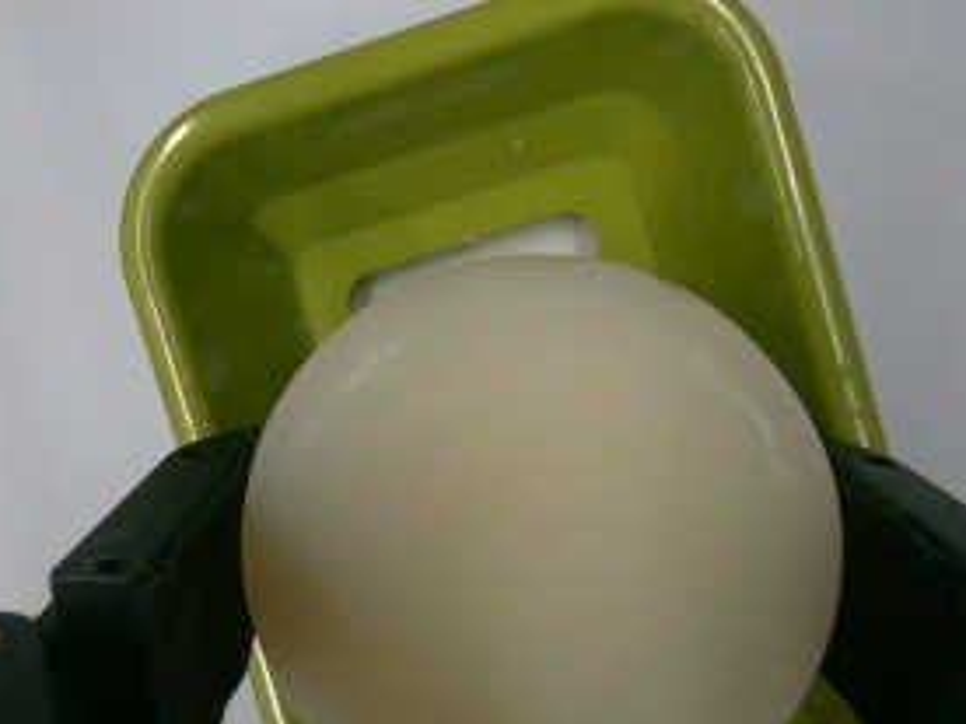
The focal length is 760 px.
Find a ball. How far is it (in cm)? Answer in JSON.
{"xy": [544, 515], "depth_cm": 7.1}
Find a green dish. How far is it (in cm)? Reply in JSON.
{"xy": [537, 110], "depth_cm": 11.6}
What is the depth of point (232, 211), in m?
0.116
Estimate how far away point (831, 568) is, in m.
0.075
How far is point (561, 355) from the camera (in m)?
0.070
